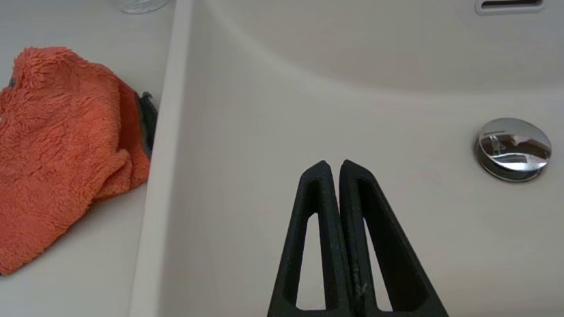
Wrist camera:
Comparing how far the orange-red towel located at <46, 152> and the spot at pixel <509, 11> are from the camera, the nearer is the orange-red towel located at <46, 152>.
The camera sees the spot at pixel <21, 257> at a depth of 30.5 cm.
The orange-red towel located at <46, 152> and the spot at pixel <21, 257> are 7.6 cm apart.
